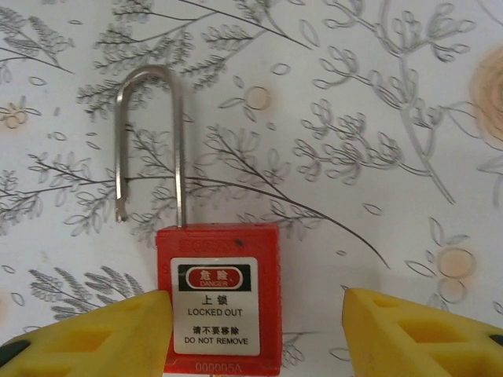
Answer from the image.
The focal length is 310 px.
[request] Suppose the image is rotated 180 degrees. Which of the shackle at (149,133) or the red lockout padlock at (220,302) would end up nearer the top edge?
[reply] the red lockout padlock
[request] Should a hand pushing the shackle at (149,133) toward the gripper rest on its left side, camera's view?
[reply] yes
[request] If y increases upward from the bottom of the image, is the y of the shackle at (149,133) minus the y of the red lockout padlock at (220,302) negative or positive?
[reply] positive
